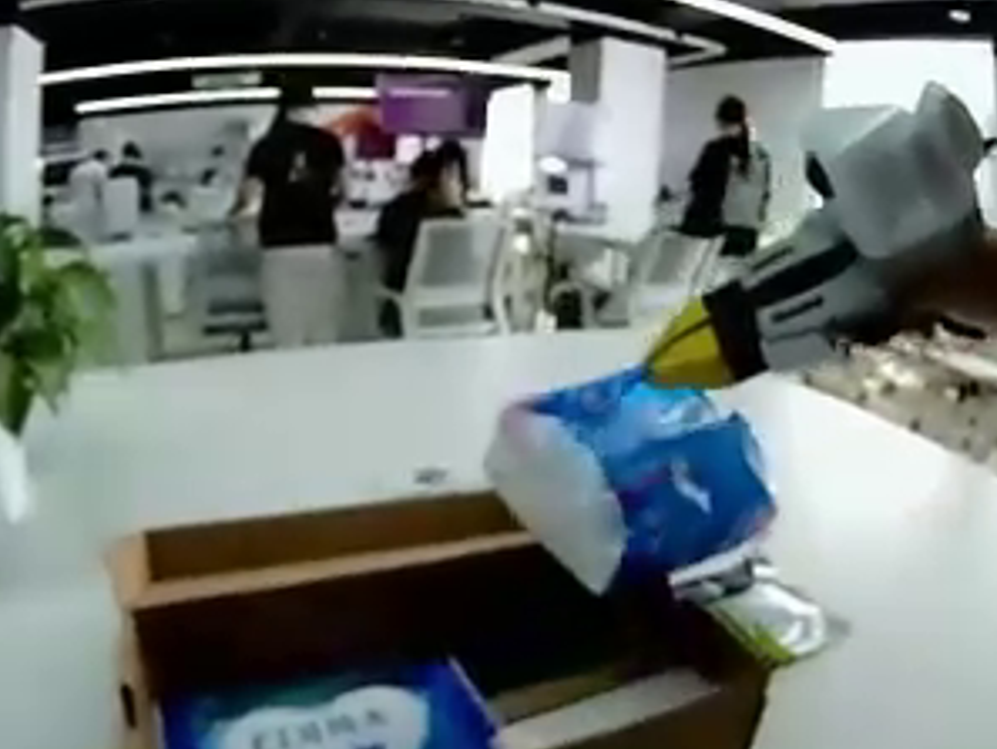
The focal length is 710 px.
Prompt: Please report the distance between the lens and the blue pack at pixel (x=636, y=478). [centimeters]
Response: 30.9cm

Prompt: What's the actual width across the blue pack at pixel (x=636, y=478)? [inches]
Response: 4.6in

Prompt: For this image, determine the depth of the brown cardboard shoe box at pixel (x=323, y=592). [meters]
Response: 0.367m

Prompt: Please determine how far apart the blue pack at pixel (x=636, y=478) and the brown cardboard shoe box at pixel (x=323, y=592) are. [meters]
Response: 0.179m

